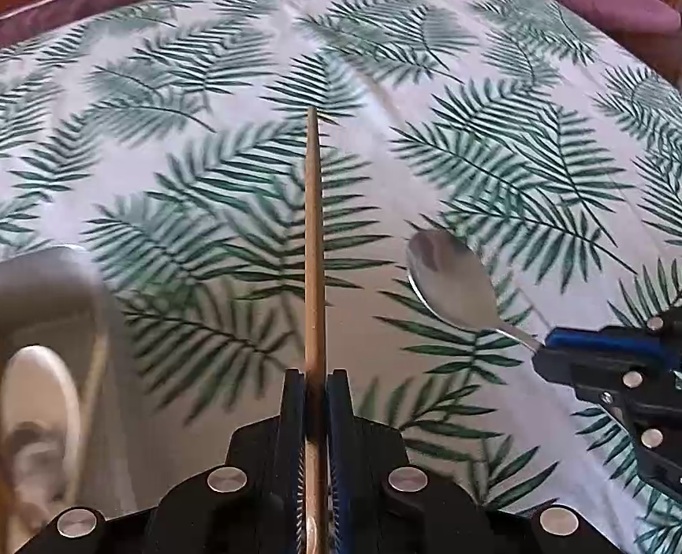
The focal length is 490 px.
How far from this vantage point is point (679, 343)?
150 millimetres

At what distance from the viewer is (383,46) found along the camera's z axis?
40.3 centimetres

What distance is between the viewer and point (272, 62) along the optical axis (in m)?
0.38

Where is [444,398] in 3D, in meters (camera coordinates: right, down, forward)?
(0.047, 0.055, 0.212)

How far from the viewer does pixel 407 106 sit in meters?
0.34

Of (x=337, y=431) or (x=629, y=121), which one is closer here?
(x=337, y=431)

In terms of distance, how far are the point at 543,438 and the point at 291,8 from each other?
460 millimetres

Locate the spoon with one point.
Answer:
(452,283)

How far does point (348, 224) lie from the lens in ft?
0.89

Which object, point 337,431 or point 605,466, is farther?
point 605,466

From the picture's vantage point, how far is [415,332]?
233 mm

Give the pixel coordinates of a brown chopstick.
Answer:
(313, 232)

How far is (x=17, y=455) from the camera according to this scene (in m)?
0.17

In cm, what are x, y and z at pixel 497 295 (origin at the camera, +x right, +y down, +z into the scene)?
(8.2, 1.0, 24.6)

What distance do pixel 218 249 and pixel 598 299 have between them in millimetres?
215

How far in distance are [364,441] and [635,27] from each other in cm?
112.0

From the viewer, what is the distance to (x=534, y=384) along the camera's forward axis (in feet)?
0.71

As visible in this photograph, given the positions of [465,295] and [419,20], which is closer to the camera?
[465,295]

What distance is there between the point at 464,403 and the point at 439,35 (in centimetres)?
36.2
